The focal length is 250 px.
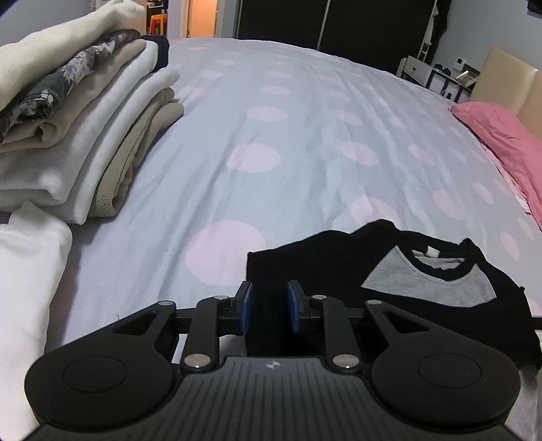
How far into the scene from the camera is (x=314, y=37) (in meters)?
1.865

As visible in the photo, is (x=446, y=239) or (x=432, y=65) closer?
(x=446, y=239)

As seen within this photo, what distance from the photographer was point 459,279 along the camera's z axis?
0.249 meters

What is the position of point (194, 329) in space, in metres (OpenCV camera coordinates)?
(-0.026, 0.035, 0.075)

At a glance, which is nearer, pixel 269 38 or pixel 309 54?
pixel 309 54

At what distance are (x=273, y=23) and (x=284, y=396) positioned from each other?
2.594m

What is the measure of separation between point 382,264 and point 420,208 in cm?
16.1

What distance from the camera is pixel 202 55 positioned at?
2.451 feet

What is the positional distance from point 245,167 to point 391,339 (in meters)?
0.284

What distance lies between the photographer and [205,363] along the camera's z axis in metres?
0.058

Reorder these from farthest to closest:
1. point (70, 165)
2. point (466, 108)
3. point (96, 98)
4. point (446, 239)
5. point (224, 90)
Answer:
point (466, 108) > point (224, 90) > point (446, 239) > point (96, 98) > point (70, 165)

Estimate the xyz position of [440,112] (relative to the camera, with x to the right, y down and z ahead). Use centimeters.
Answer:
(73.1, -48.1, 83.8)

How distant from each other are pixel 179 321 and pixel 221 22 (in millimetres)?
2609

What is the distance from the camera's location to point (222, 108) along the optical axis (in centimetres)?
43.3

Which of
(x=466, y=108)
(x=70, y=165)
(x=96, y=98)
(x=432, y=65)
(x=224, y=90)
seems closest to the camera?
(x=70, y=165)

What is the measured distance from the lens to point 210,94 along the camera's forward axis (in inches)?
18.77

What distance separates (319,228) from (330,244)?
0.104ft

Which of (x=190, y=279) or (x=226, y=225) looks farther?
(x=226, y=225)

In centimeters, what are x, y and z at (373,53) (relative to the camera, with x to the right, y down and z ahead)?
(96.2, -161.8, 185.3)

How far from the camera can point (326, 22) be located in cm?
173.0

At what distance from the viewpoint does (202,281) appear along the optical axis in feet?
0.674

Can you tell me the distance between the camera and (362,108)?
0.580 metres

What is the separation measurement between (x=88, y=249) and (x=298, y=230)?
8.71 inches
